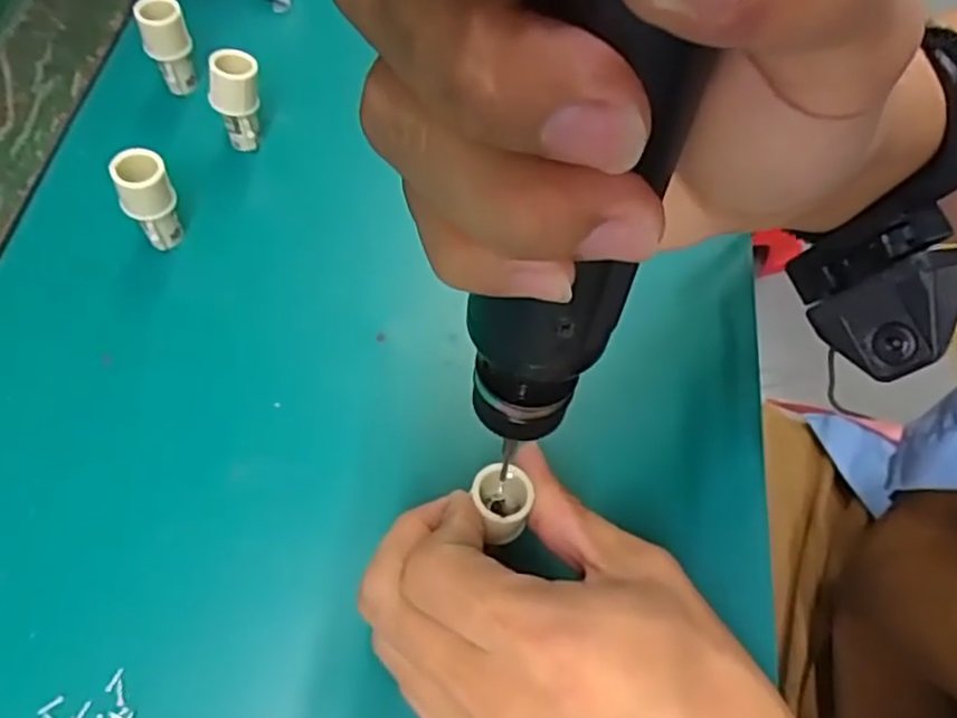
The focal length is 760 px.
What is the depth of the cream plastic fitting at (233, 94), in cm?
32.5
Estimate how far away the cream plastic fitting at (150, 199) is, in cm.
29.5
